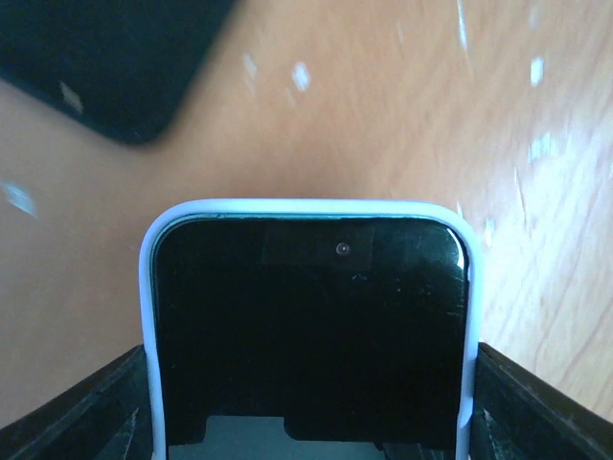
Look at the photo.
Give the depth of the cased phone seen at (x=308, y=326) relative to the camera.
A: 0.132 meters
B: 0.218 meters
C: 0.080 meters
D: 0.358 meters
=> C
Give the depth of the point at (x=89, y=340) relative to the camera.
A: 0.080 meters
B: 0.132 meters
=> B
Give the depth of the point at (x=206, y=149) relative to the camera.
A: 0.239 meters
B: 0.128 meters
=> B
Give the depth of the point at (x=159, y=403) relative to the camera.
A: 0.035 meters
B: 0.024 meters
C: 0.053 meters
D: 0.079 meters
=> D
Give the depth of the point at (x=539, y=80) relative to the camera.
A: 0.125 meters
B: 0.065 meters
C: 0.237 meters
D: 0.452 meters
=> A
Give the depth of the point at (x=415, y=36) relative to the camera.
A: 0.246 meters
B: 0.125 meters
C: 0.485 meters
=> B
How far off is the cased phone seen at (x=308, y=326) from the point at (x=415, y=36)?
A: 0.478 meters
B: 1.028 meters
C: 0.103 meters
D: 0.222 meters
=> C
